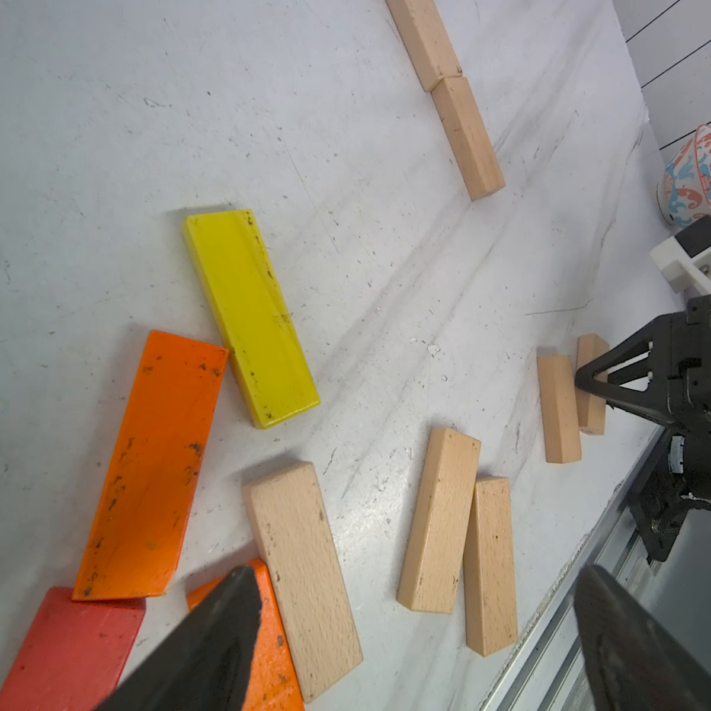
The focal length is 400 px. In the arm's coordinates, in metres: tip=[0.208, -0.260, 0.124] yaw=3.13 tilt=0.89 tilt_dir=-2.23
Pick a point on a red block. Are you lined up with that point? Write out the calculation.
Red block: pixel (78, 643)
Spot straight below the gripper: (277, 524)
Gap right in the image ~ -0.062 m
Gap up in the image ~ -0.028 m
Image right, in the arm's axes = (cos(yaw), sin(yaw)) = (cos(3.13), sin(3.13)) = (-1.000, 0.012)
Image up, in the arm's axes = (-sin(yaw), cos(yaw)) = (-0.012, -1.000)
Move = gap right * image right + gap up * image up = -0.062 * (-1.000, 0.012) + (-0.028) * (-0.012, -1.000) = (0.062, 0.027) m
Target = tip + move = (0.208, -0.260) + (0.062, 0.027) = (0.270, -0.233) m
Length of the move = sqrt(0.062**2 + 0.027**2) = 0.068 m
Lined up (within 0.02 m)? 0.068 >= 0.02, so no
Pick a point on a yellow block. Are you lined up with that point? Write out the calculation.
Yellow block: pixel (220, 235)
Spot straight below the gripper: (277, 524)
Gap right in the image ~ -0.032 m
Gap up in the image ~ 0.113 m
Image right, in the arm's axes = (cos(yaw), sin(yaw)) = (cos(3.13), sin(3.13)) = (-1.000, 0.012)
Image up, in the arm's axes = (-sin(yaw), cos(yaw)) = (-0.012, -1.000)
Move = gap right * image right + gap up * image up = -0.032 * (-1.000, 0.012) + 0.113 * (-0.012, -1.000) = (0.031, -0.113) m
Target = tip + move = (0.208, -0.260) + (0.031, -0.113) = (0.239, -0.373) m
Length of the move = sqrt(0.031**2 + (-0.113)**2) = 0.117 m
Lined up (within 0.02 m)? 0.117 >= 0.02, so no
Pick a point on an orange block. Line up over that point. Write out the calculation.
Orange block: pixel (134, 549)
Spot straight below the gripper: (277, 524)
Gap right in the image ~ -0.050 m
Gap up in the image ~ -0.004 m
Image right, in the arm's axes = (cos(yaw), sin(yaw)) = (cos(3.13), sin(3.13)) = (-1.000, 0.012)
Image up, in the arm's axes = (-sin(yaw), cos(yaw)) = (-0.012, -1.000)
Move = gap right * image right + gap up * image up = -0.050 * (-1.000, 0.012) + (-0.004) * (-0.012, -1.000) = (0.050, 0.003) m
Target = tip + move = (0.208, -0.260) + (0.050, 0.003) = (0.258, -0.257) m
Length of the move = sqrt(0.050**2 + 0.003**2) = 0.050 m
Lined up before the move (within 0.02 m)? 0.050 >= 0.02, so no
